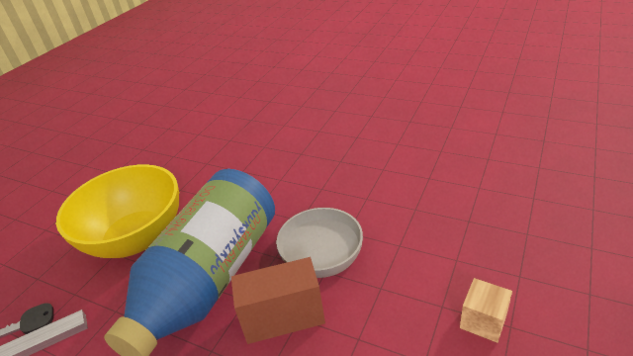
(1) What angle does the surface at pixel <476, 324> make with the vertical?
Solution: 0 deg
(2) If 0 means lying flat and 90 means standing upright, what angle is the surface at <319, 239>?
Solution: 0 deg
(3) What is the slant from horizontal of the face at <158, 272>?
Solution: 33 deg
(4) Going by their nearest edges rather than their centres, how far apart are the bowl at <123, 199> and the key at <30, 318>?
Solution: 4.5 centimetres
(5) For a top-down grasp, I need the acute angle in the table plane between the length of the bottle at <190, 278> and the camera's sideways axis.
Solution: 67 deg
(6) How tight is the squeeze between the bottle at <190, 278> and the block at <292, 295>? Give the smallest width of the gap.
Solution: 1.1 centimetres
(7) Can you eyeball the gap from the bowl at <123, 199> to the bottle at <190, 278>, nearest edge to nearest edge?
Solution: 1.5 centimetres
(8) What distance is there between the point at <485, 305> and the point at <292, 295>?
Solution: 12.4 centimetres
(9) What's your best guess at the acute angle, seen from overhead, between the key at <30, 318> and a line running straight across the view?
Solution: 25 deg
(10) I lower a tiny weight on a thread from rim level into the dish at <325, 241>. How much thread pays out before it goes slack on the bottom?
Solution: 1.0 centimetres
